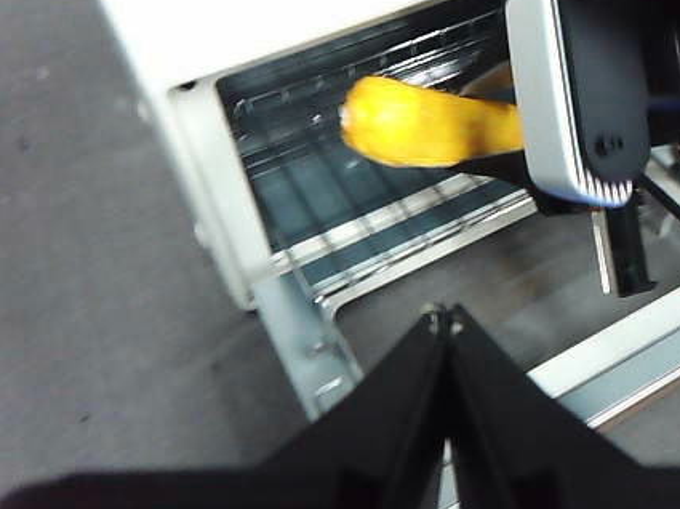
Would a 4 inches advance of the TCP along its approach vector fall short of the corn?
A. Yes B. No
A. Yes

